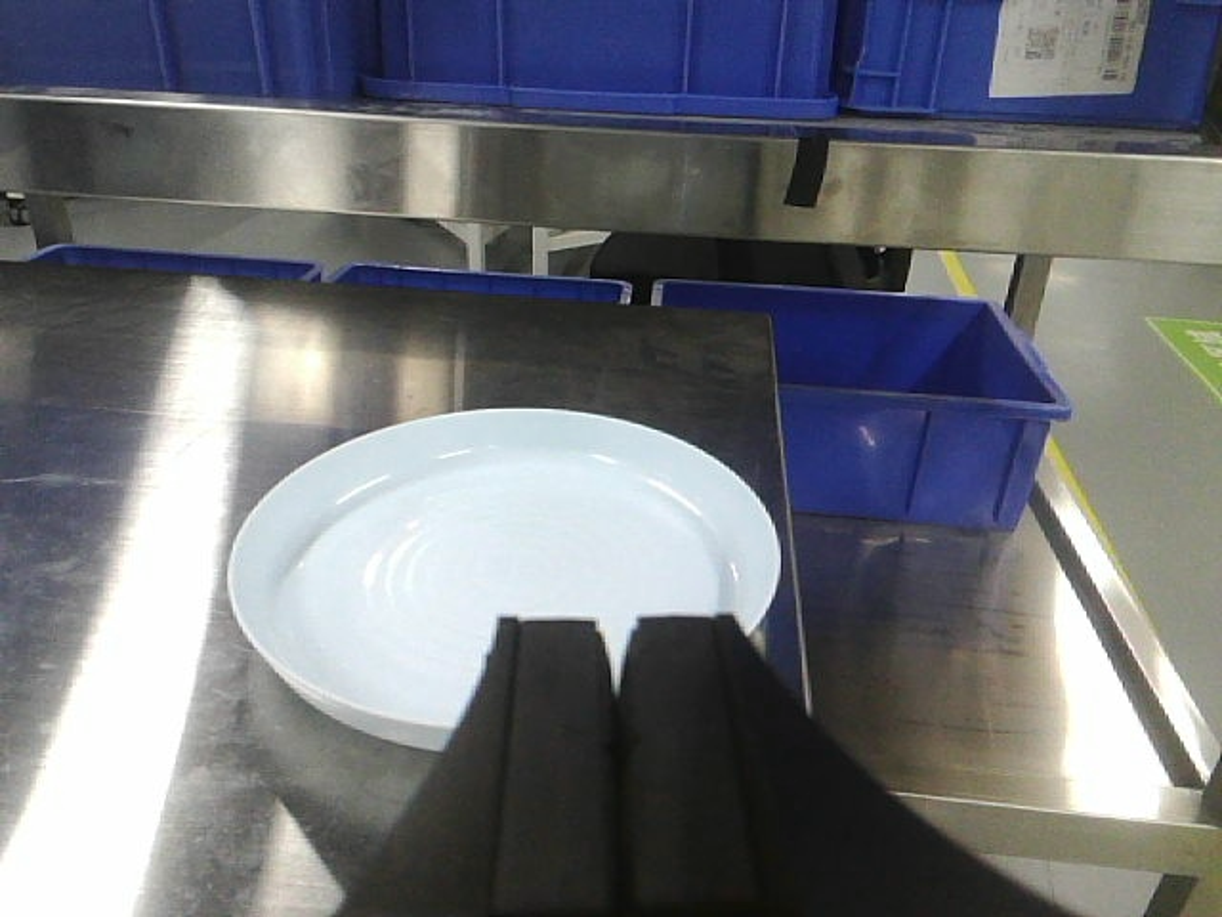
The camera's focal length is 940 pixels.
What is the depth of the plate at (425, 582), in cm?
33.1
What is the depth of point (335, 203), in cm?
57.3
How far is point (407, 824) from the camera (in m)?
0.078
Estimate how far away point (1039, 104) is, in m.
0.691
